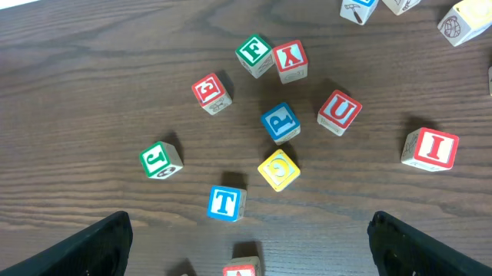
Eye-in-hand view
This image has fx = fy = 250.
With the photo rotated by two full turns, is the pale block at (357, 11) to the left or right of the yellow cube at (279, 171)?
right
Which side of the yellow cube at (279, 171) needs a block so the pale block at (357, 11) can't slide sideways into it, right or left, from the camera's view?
right
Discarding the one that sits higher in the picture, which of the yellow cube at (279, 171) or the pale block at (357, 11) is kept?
the yellow cube
